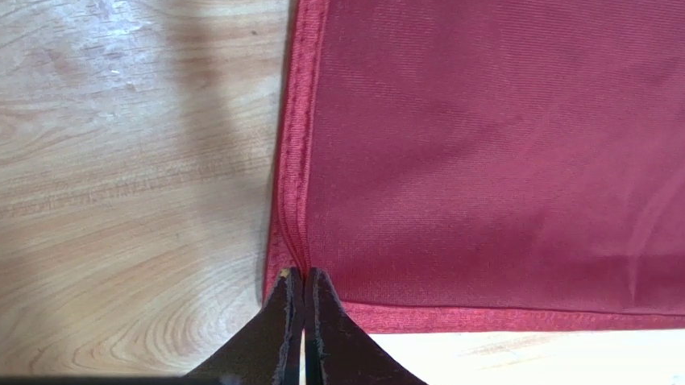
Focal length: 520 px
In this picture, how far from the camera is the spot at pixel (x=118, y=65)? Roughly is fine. 0.13 meters
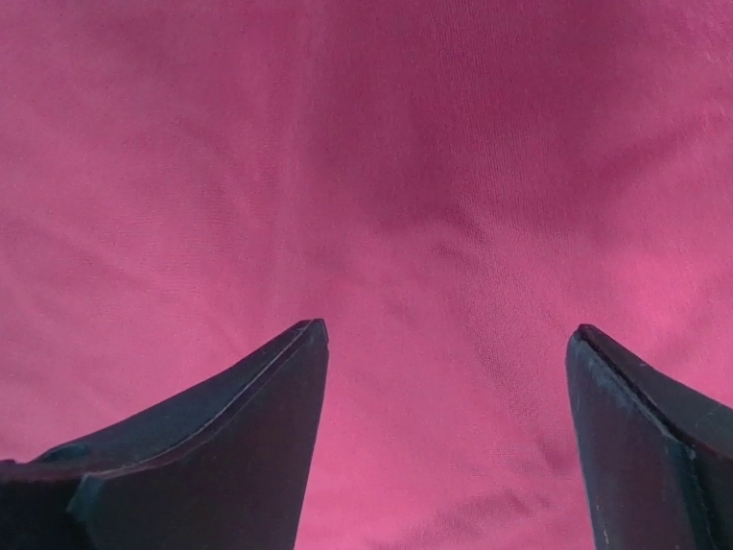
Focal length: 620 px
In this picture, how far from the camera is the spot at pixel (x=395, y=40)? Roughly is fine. 0.14 meters
